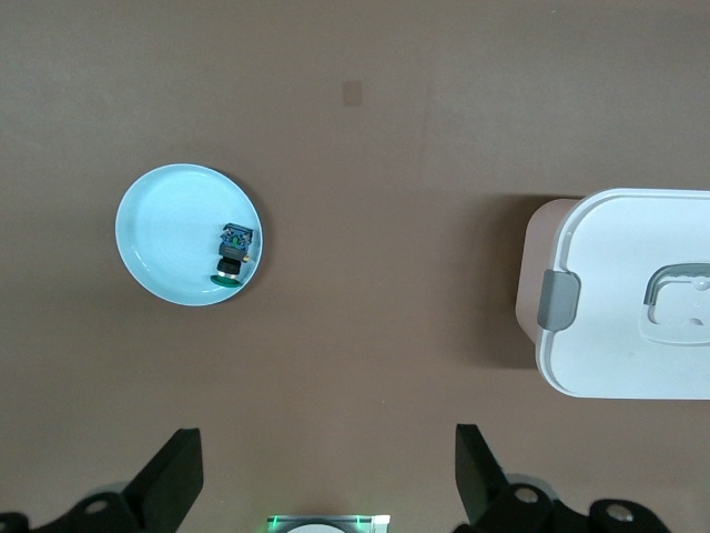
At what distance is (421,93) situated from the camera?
1.744 ft

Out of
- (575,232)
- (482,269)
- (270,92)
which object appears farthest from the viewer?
(482,269)

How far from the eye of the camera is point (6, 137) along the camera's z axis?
0.518 metres

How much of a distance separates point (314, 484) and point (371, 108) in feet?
1.855

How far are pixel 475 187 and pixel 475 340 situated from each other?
0.220 meters

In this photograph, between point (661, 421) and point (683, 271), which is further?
point (661, 421)

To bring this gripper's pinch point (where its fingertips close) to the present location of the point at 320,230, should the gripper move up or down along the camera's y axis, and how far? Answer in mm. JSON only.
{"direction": "up", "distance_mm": 116}

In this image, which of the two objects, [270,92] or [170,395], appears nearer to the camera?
[270,92]

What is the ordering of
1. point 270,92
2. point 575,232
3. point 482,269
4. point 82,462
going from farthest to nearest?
1. point 82,462
2. point 482,269
3. point 270,92
4. point 575,232

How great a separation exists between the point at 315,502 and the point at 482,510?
657 mm

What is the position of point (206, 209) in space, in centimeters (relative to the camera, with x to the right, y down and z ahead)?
(-19.6, -8.0, 55.3)

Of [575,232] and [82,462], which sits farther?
[82,462]

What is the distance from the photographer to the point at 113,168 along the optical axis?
0.534 metres

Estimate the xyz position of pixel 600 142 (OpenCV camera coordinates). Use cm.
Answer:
(31.8, -16.9, 56.0)

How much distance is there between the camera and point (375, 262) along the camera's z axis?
58.7 centimetres

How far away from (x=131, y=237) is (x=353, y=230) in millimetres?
288

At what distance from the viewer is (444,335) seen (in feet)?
2.039

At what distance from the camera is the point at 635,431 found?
685mm

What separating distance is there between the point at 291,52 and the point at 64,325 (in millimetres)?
472

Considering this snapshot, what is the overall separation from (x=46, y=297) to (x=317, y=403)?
40.0 centimetres

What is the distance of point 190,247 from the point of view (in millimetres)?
565

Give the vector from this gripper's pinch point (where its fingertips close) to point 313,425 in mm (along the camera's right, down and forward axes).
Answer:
(-58, 171, 484)

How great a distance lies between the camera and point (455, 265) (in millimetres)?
594

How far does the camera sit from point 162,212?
0.552 meters

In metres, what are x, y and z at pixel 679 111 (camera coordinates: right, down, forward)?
(0.418, -0.208, 0.554)

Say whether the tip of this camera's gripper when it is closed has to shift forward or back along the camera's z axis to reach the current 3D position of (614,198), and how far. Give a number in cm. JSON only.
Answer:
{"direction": "forward", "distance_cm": 26.1}

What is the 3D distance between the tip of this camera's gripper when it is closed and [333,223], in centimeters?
42.4
